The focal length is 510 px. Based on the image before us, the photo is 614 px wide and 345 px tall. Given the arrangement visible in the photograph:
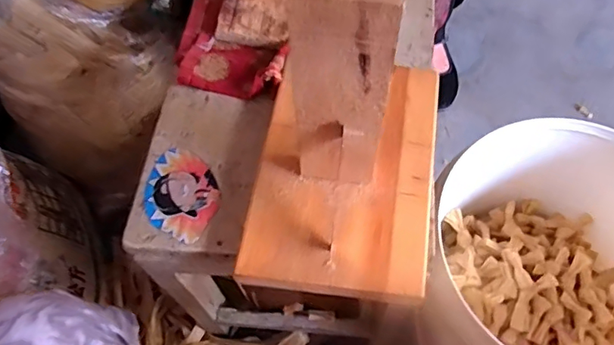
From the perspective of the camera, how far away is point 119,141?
756 millimetres

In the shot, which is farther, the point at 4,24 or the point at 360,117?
the point at 4,24

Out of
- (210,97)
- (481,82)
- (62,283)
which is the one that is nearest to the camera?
(210,97)

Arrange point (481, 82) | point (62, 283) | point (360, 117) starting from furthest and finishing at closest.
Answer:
point (481, 82) > point (62, 283) > point (360, 117)

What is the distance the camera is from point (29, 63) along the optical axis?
62.7 centimetres

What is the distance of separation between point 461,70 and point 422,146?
2.197 ft

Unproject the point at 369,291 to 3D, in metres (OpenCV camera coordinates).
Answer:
(0.045, 0.086, 0.369)

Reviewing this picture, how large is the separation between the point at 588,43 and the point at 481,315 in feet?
2.276

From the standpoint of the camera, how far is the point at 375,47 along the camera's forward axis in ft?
0.870

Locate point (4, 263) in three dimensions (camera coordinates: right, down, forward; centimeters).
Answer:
(-37.1, 11.2, 64.6)

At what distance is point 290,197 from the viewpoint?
40.0 centimetres

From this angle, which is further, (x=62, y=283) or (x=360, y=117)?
(x=62, y=283)

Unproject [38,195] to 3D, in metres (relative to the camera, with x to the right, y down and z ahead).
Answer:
(-0.364, 0.032, 0.715)

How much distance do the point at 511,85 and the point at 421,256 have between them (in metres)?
0.736

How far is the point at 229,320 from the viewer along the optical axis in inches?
25.41

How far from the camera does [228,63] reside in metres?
0.482

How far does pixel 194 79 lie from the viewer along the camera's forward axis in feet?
1.565

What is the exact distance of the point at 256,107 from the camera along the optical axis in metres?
0.475

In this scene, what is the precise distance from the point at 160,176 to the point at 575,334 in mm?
518

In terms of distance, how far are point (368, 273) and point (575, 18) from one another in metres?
0.933

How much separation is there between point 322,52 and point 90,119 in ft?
1.742

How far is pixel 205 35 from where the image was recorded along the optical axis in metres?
0.513

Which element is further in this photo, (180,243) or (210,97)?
(210,97)
